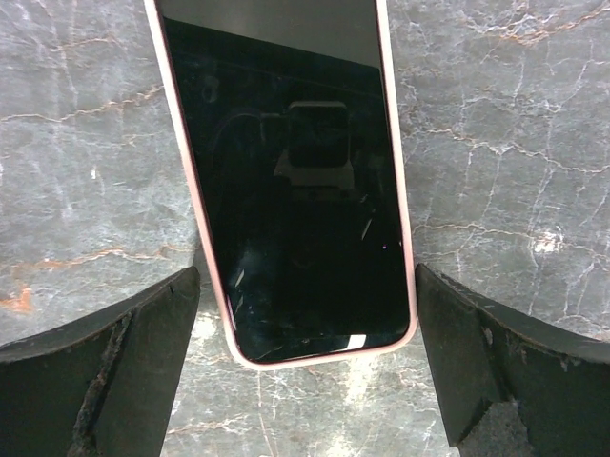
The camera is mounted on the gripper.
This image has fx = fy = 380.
The distance separating point x=370, y=266 and the phone at x=295, y=191 is roughly 0.039 m.
The camera depth at point x=293, y=166 is 0.131 m.
In this image, the depth of the phone at x=295, y=191 is roughly 0.133 m.
